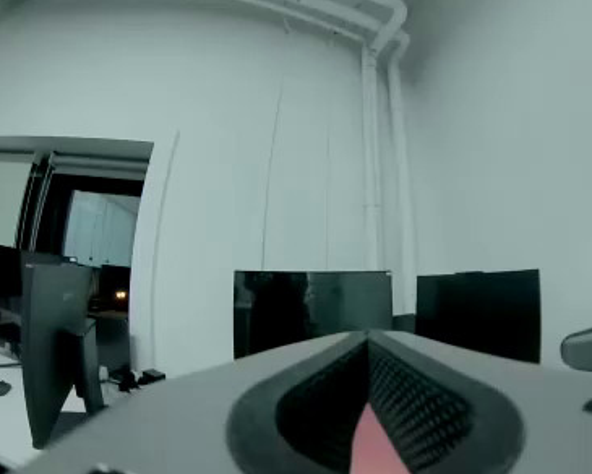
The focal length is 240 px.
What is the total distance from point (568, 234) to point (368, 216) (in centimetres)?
88.7

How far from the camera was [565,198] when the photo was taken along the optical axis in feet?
1.802

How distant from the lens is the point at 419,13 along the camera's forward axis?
1445 millimetres

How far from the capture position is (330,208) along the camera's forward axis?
1.217 meters

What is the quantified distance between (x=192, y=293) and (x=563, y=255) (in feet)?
4.907

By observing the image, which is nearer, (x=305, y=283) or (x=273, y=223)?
(x=305, y=283)

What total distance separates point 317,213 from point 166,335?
33.94 inches

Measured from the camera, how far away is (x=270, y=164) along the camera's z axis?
119.7 centimetres

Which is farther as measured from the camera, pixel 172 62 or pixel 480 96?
pixel 172 62

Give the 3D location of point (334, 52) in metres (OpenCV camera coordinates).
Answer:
(0.201, -1.263, 1.404)

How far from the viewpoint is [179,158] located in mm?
1122

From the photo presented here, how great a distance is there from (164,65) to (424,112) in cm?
166.1

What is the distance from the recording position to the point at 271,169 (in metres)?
1.195

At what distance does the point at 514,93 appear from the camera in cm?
72.9

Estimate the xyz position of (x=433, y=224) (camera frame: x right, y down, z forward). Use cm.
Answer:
(79.5, -6.3, 126.3)

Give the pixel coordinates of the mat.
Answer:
[377, 453]

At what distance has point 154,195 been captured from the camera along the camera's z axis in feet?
3.502
